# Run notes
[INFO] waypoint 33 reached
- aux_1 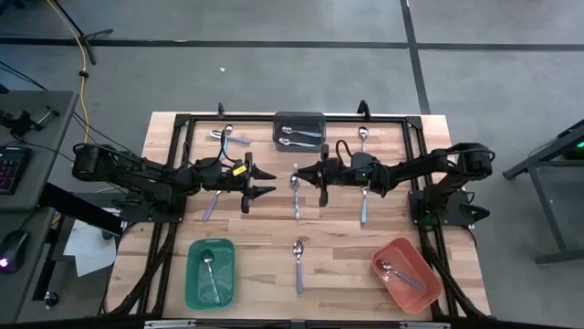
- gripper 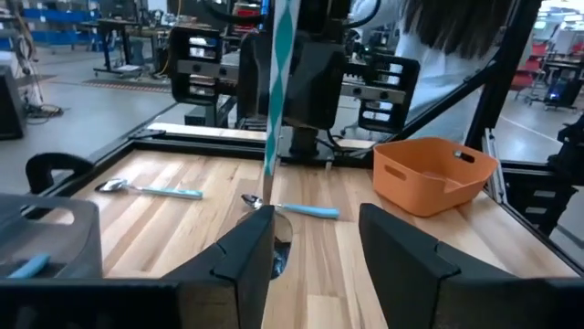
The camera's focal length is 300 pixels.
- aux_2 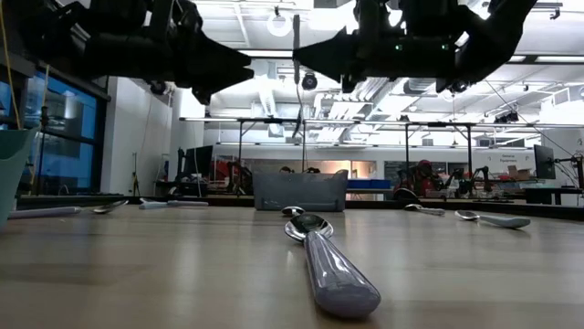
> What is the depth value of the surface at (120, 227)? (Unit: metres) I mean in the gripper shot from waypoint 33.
0.40 meters
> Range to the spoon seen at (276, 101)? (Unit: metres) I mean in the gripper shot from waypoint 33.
0.15 meters
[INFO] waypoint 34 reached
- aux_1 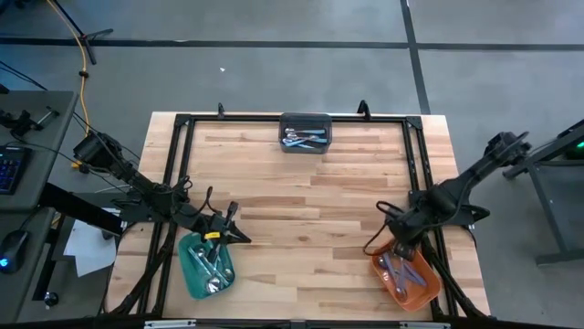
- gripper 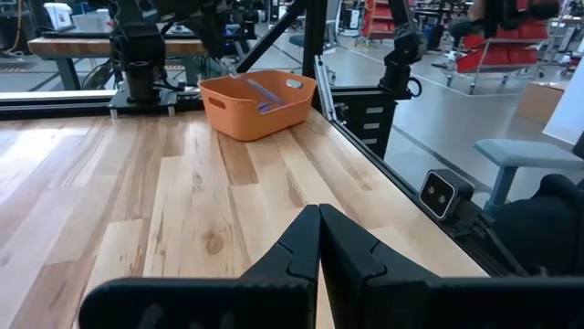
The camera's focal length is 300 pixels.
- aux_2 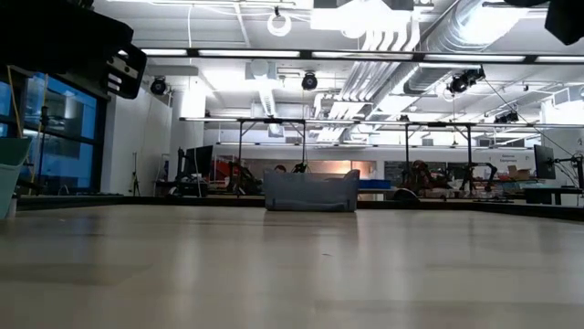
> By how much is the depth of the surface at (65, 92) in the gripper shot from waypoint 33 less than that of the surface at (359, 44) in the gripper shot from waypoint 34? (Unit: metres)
1.10 meters
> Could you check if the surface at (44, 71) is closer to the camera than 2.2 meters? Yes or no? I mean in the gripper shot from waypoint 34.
no
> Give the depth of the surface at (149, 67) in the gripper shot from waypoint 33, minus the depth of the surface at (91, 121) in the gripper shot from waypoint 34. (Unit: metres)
4.95 meters
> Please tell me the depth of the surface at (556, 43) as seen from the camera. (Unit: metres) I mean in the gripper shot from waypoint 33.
4.68 meters
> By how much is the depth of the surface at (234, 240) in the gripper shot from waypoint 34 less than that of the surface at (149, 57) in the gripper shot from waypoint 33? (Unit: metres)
5.26 meters
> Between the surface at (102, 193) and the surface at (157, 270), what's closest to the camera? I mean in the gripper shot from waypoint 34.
the surface at (157, 270)
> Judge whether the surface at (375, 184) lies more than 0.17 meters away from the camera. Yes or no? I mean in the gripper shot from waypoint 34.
yes
